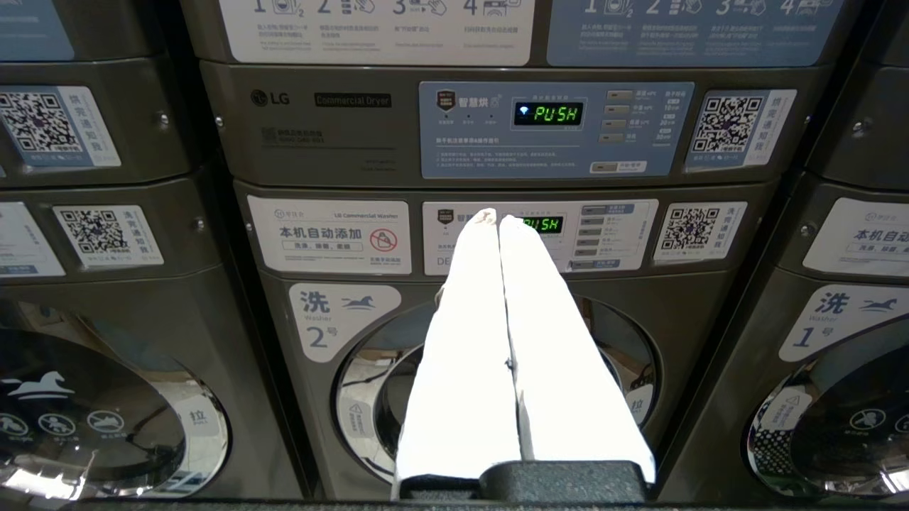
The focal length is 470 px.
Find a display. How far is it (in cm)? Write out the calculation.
Pixel: (557, 113)
Endpoints: (514, 114), (581, 114)
Apparent size = 581 - 514 = 67 px
Real size ~ 6.9 cm
Distance = focal length * real size / apparent size = 470 * 6.9 / 67 = 48.4 cm
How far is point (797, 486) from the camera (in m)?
0.87
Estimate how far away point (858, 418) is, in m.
0.78
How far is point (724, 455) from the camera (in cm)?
85.2
